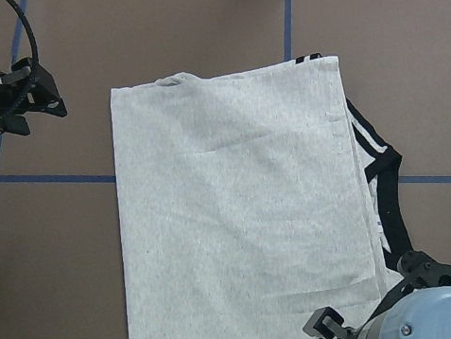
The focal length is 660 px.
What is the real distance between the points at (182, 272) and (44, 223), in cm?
19.8
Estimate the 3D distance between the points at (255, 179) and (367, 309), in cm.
23.2
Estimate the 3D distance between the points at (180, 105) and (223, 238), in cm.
21.0
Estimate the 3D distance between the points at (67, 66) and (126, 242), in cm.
30.4
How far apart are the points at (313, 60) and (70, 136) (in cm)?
35.6
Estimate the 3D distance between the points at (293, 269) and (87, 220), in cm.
28.3
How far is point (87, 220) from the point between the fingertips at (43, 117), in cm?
17.0
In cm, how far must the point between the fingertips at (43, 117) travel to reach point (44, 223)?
17.5
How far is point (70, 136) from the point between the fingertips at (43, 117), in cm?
18.2
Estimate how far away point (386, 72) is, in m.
0.966
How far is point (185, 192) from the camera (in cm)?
88.5
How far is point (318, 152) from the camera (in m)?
0.903
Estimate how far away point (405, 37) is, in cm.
98.3
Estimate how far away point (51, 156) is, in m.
0.904
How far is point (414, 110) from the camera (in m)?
0.940
